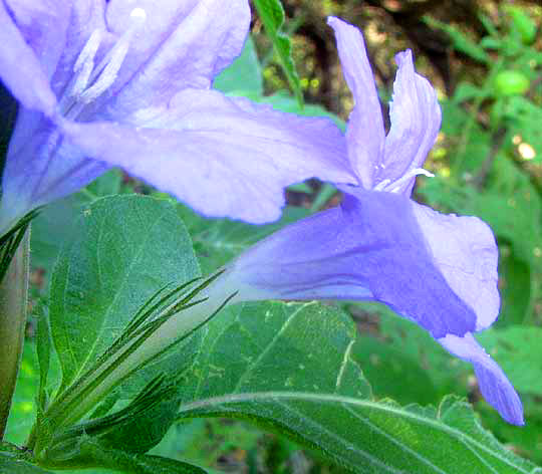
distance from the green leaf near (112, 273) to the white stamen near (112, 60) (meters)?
0.03 m
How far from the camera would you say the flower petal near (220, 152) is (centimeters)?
11 cm
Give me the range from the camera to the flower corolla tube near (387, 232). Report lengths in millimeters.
122 mm
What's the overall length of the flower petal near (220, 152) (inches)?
1 in
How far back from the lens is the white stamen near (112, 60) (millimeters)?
138 mm
